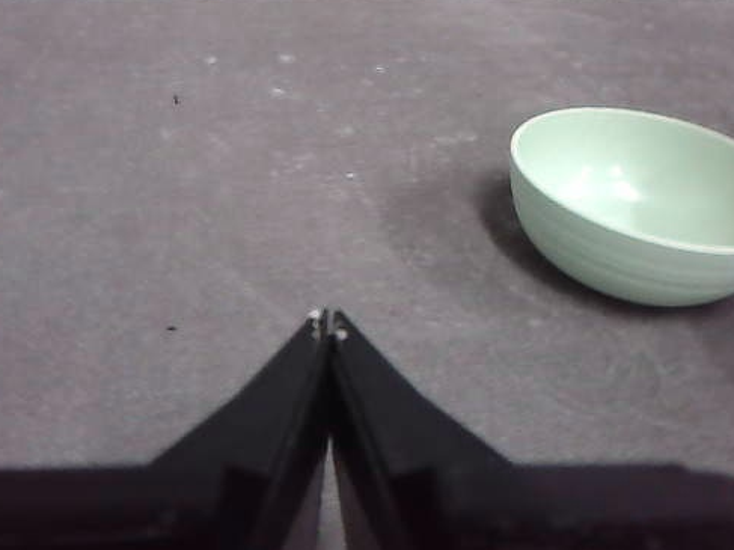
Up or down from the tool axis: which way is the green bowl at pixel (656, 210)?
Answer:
It's down.
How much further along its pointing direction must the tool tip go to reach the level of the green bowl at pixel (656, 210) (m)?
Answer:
About 0.243 meters, forward only.
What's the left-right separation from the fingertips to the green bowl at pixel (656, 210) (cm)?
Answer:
Something like 18.4 centimeters right.
